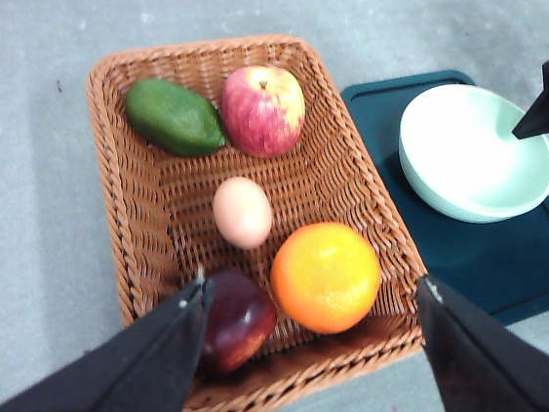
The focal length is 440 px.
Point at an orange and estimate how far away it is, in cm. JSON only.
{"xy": [326, 271], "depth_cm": 29.4}
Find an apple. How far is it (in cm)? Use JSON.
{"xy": [262, 104], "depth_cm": 34.7}
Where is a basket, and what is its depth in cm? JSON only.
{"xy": [159, 192], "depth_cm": 36.5}
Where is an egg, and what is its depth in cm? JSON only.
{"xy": [241, 207], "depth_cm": 33.1}
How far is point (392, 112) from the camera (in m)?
0.471
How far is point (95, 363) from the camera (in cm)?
8.2
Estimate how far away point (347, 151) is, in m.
0.368
